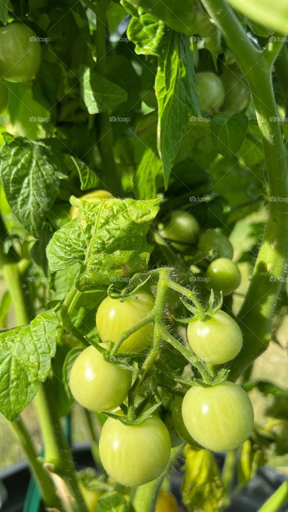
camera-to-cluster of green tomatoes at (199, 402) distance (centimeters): 27.0
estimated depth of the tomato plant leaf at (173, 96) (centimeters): 29.4
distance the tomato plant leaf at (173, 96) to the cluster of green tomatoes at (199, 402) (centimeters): 12.8
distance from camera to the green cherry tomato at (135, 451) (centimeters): 26.5
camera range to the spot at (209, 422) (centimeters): 26.9
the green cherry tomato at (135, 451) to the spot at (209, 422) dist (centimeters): 3.1
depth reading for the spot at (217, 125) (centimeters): 31.3
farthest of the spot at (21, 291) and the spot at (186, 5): spot at (21, 291)
